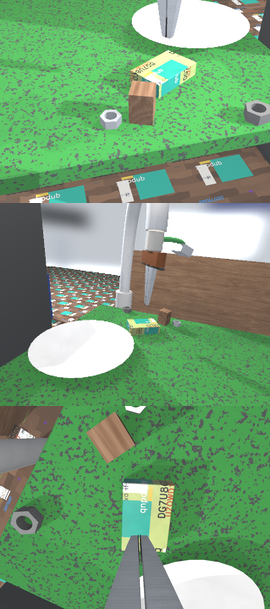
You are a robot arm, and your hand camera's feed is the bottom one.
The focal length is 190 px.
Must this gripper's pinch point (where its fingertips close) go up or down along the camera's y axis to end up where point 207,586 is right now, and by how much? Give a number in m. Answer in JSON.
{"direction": "down", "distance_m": 0.094}

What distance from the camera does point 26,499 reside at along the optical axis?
0.820 feet

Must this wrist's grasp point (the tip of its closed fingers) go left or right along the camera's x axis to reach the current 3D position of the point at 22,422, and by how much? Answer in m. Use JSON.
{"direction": "left", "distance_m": 0.468}

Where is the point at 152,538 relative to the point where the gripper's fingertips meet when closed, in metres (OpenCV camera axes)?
(0.018, 0.011, 0.065)

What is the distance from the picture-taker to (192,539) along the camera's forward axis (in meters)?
0.270

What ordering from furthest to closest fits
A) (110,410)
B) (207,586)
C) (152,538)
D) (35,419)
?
(35,419)
(207,586)
(152,538)
(110,410)

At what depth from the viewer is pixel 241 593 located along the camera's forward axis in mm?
288

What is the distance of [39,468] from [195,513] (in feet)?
0.691

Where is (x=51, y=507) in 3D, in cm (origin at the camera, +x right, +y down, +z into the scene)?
(-11.2, 0.0, 25.4)

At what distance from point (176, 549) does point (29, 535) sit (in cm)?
21.4

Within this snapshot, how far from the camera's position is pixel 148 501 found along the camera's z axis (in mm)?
223

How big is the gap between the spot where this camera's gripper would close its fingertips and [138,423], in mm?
132

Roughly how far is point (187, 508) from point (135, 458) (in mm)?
96

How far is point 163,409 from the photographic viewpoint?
8.30 inches

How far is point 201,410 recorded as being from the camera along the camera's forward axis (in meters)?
0.211

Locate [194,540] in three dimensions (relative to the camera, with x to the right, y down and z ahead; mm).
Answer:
(85, 47, 271)

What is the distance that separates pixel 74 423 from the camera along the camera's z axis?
0.217 metres

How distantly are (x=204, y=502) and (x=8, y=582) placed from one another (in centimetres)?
64.6

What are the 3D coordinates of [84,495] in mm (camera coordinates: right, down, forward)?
(-66, -16, 247)

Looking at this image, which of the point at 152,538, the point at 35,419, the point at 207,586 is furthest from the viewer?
the point at 35,419

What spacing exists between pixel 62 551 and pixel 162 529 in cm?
15.2

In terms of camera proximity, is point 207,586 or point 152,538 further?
point 207,586

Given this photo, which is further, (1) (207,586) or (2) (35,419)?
(2) (35,419)

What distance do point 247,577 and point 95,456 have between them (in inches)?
10.40

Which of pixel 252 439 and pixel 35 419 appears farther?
pixel 35 419

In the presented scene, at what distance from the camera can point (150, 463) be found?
0.232m

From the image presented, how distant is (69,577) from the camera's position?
29.6cm
